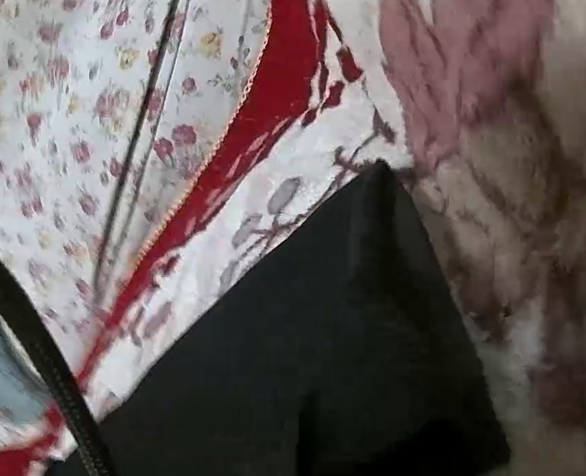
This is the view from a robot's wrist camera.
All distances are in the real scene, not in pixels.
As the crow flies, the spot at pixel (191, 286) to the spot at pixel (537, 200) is 22.9 centimetres.
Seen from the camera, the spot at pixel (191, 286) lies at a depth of 27.8 centimetres.
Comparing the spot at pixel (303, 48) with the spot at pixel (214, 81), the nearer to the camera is the spot at pixel (303, 48).
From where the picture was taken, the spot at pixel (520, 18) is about 7.5 centimetres away.
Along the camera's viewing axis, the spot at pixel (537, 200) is 9.3 centimetres out.
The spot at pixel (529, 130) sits 8.8 centimetres from the camera.
